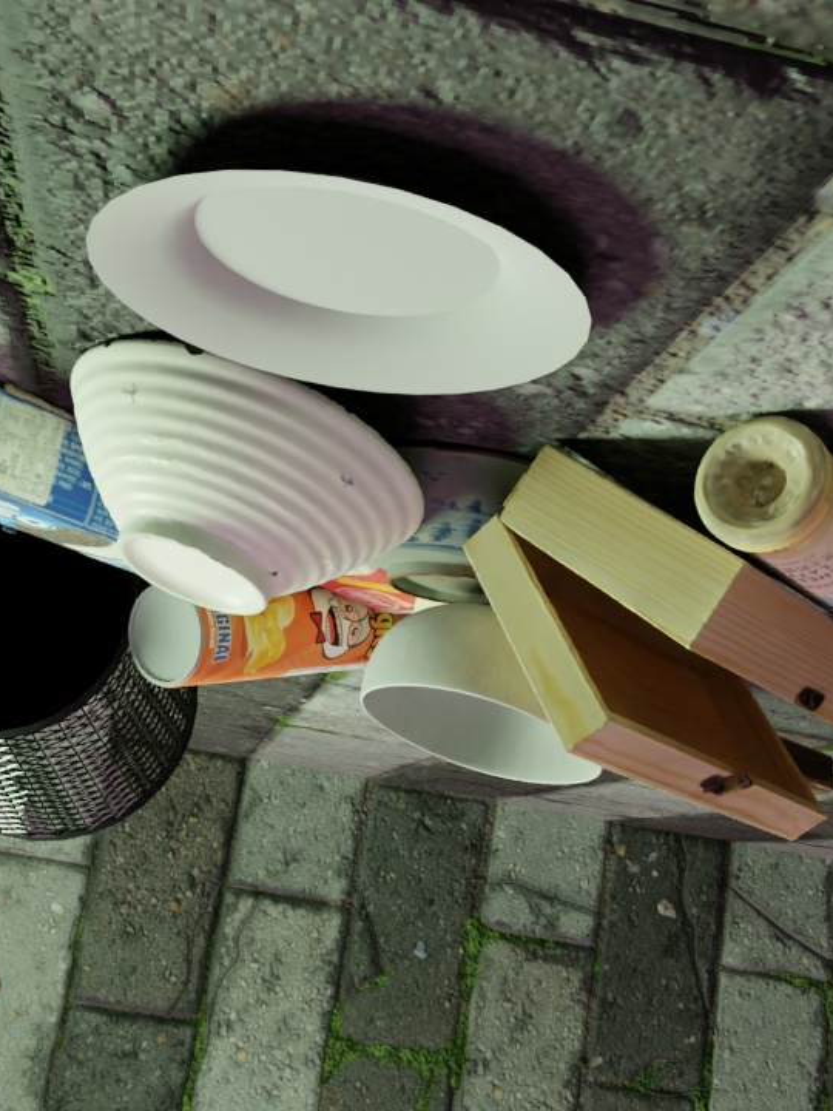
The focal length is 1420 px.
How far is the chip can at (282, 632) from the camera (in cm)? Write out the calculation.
Opposite edges: (129, 616), (403, 616)
Real size across the view ≈ 17.6 cm
Apparent size = 403 − 129 = 274 px
Distance = focal length × real size / apparent size = 1420 × 17.6 / 274 = 91.2 cm
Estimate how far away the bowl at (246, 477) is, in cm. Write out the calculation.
Opposite edges: (71, 402), (422, 520)
Real size across the view ≈ 17.1 cm
Apparent size = √((422 − 71)² + (520 − 402)²) = 370 px
Distance = focal length × real size / apparent size = 1420 × 17.1 / 370 = 65.6 cm
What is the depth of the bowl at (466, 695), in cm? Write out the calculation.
Opposite edges: (428, 607), (550, 785)
Real size across the view ≈ 11.5 cm
Apparent size = √((550 − 428)² + (785 − 607)²) = 216 px
Distance = focal length × real size / apparent size = 1420 × 11.5 / 216 = 75.6 cm
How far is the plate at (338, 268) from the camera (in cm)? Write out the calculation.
Opposite edges: (87, 239), (593, 325)
Real size across the view ≈ 17.7 cm
Apparent size = √((593 − 87)² + (325 − 239)²) = 513 px
Distance = focal length × real size / apparent size = 1420 × 17.7 / 513 = 49.0 cm
